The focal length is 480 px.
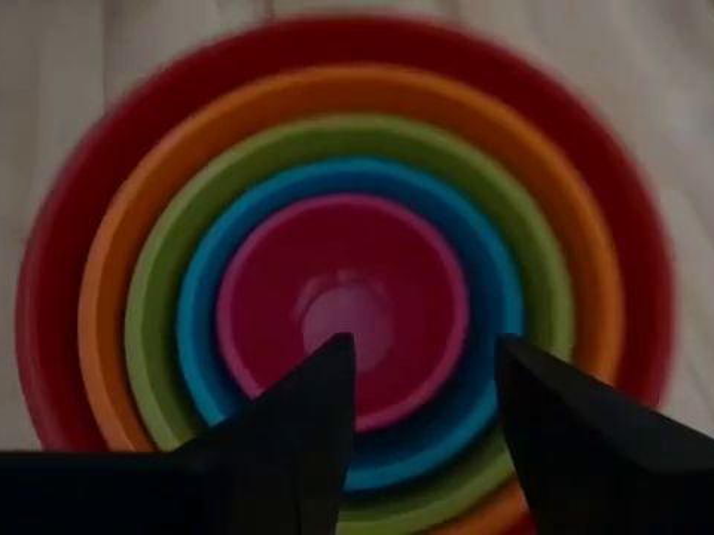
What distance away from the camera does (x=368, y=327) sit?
0.801ft

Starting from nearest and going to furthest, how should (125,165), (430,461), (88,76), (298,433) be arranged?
(298,433) → (430,461) → (125,165) → (88,76)

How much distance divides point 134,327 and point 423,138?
0.522ft

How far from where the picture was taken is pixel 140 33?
39.4 cm

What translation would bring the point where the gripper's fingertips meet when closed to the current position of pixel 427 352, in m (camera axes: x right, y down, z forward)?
(0.018, 0.021, 0.116)

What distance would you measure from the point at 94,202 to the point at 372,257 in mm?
133

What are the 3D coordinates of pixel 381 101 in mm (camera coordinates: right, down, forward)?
(13, -84, 244)

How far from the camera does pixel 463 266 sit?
0.236m

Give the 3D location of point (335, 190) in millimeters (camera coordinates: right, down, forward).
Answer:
(-11, -40, 251)

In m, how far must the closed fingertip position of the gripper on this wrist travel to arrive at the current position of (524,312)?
0.125

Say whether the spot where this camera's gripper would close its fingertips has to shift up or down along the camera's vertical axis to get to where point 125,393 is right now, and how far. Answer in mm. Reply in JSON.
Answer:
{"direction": "down", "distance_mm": 32}

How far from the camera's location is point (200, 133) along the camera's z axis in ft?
0.770

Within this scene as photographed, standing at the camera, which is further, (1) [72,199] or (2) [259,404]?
(1) [72,199]

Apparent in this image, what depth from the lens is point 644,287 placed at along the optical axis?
7.58 inches

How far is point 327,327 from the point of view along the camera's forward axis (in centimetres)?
24.6

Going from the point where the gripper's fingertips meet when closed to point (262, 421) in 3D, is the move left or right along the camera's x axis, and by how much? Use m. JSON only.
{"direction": "left", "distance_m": 0.028}

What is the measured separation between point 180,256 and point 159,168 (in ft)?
0.137

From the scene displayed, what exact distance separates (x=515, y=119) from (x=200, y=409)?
0.196m

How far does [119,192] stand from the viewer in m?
0.221

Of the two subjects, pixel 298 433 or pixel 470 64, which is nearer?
pixel 298 433

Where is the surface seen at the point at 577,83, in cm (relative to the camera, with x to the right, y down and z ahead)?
(17.1, -14.2, 36.3)

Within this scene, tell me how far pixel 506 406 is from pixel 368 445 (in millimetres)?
119

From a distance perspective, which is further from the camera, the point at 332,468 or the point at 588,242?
the point at 588,242

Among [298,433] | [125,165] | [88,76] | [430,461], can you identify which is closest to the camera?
[298,433]

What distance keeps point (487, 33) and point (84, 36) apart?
12.82 inches

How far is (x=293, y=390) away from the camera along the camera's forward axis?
0.249 ft

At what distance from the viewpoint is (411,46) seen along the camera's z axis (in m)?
0.246
